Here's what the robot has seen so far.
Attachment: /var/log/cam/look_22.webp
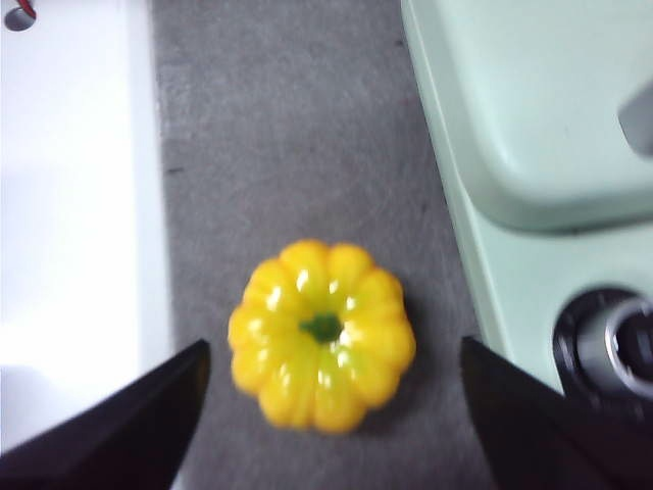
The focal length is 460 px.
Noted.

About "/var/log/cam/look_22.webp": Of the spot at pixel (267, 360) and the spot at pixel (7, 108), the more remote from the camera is the spot at pixel (7, 108).
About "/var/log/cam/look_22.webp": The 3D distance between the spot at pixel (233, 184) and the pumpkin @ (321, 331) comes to 4.5 inches.
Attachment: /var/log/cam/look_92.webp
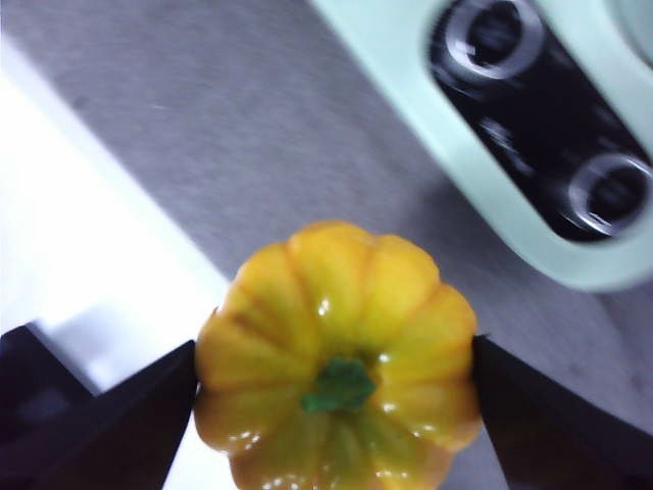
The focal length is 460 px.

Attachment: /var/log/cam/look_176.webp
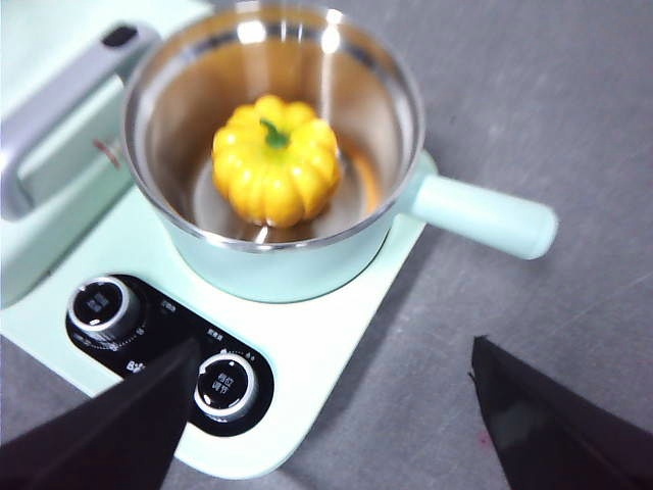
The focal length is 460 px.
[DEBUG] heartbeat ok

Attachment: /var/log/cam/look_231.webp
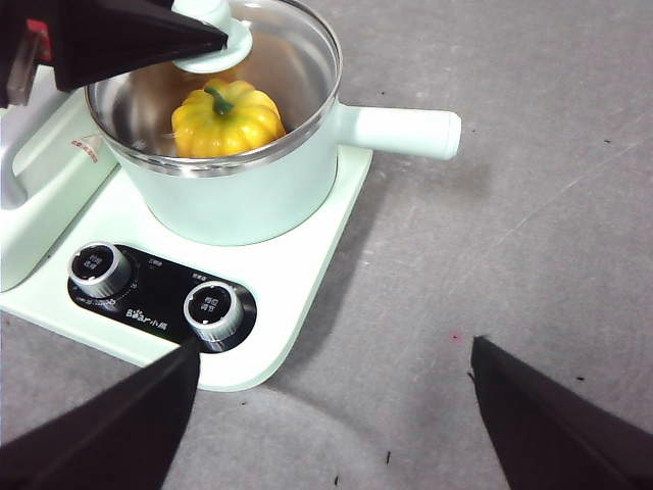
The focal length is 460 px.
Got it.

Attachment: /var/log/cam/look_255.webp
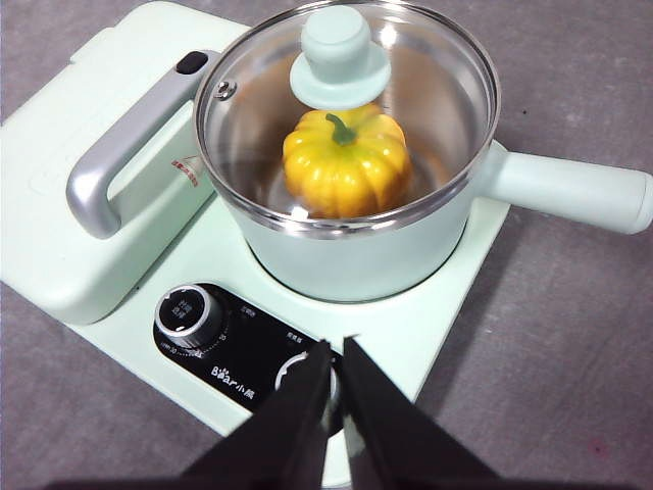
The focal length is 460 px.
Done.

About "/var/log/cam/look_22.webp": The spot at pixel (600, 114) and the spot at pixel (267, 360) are 6.1 inches apart.
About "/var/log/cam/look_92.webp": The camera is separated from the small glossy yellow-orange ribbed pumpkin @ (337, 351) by 4.0 inches.
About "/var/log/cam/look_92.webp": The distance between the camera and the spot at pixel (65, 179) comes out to 11.5 inches.
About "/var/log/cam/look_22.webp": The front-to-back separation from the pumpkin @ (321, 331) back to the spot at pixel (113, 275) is 2.2 inches.
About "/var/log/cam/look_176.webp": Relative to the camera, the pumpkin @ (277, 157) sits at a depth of 10.6 inches.
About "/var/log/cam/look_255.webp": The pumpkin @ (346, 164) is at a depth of 10.5 inches.
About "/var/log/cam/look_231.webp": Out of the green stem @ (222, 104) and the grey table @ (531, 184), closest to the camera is the green stem.
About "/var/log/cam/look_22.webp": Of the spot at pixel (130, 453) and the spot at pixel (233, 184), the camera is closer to the spot at pixel (130, 453).
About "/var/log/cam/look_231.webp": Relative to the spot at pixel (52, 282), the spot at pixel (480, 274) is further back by 2.4 inches.
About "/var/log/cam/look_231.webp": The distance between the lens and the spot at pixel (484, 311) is 14.0 inches.
